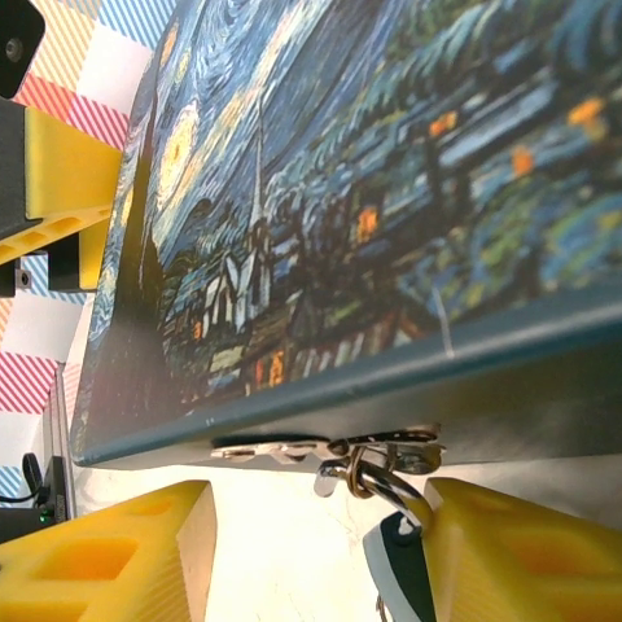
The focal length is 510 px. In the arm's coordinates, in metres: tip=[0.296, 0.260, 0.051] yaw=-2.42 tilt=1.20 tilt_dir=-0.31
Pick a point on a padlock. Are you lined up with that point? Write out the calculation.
Padlock: at (395, 570)
Where the gripper would land if lowered vertically: (385, 510)
Error right in the picture ≈ 0.002 m
Error up in the picture ≈ -0.011 m
Picture right, in the arm's axes = (cos(yaw), sin(yaw)) = (cos(-2.42), sin(-2.42)) = (-0.751, -0.661)
Picture up, in the arm's axes = (-sin(yaw), cos(yaw)) = (0.661, -0.751)
Move = error right · picture right + error up · picture up = 0.002 · (-0.751, -0.661) + (-0.011) · (0.661, -0.751) = (-0.009, 0.007) m
Target = tip + move = (0.296, 0.260) + (-0.009, 0.007) = (0.287, 0.267) m
Length of the move = √((-0.009)² + 0.007²) = 0.011 m
Lined up (within 0.02 m)? 0.011 < 0.02, so yes
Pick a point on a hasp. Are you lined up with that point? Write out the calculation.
Hasp: at (328, 451)
Where the gripper would land if lowered vertically: (385, 510)
Error right in the picture ≈ 0.025 m, ignoring height (the point only appears left of the landing spot because of the viewpoint)
Error up in the picture ≈ 0.003 m
Picture right, in the arm's axes = (cos(yaw), sin(yaw)) = (cos(-2.42), sin(-2.42)) = (-0.751, -0.661)
Picture up, in the arm's axes = (-sin(yaw), cos(yaw)) = (0.661, -0.751)
Move = error right · picture right + error up · picture up = 0.025 · (-0.751, -0.661) + 0.003 · (0.661, -0.751) = (-0.017, -0.019) m
Target = tip + move = (0.296, 0.260) + (-0.017, -0.019) = (0.279, 0.241) m
Length of the move = √((-0.017)² + (-0.019)²) = 0.025 m
Lined up (within 0.02 m)? 0.025 ≥ 0.02, so no
